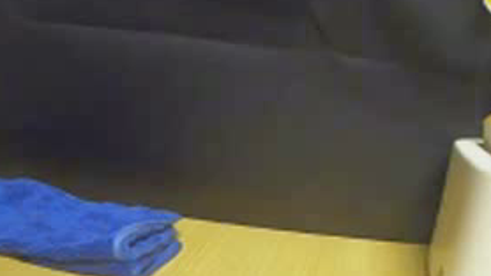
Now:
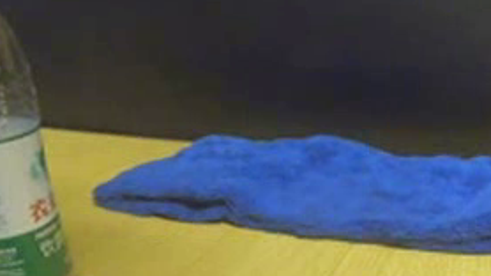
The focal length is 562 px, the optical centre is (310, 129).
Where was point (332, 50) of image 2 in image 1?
[36, 110]
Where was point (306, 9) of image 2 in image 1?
[19, 76]
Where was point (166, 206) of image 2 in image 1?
out of view
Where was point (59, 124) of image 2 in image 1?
out of view
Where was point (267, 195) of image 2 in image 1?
out of view
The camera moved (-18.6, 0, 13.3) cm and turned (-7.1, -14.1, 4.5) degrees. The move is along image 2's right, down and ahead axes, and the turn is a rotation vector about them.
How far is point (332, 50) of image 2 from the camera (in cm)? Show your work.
Match in image 1: (36, 110)
Lens distortion: too large to triangulate
Depth ~ 51.2 cm
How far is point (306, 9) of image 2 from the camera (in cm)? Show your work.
Match in image 1: (19, 76)
Lens distortion: too large to triangulate
Depth ~ 50.0 cm
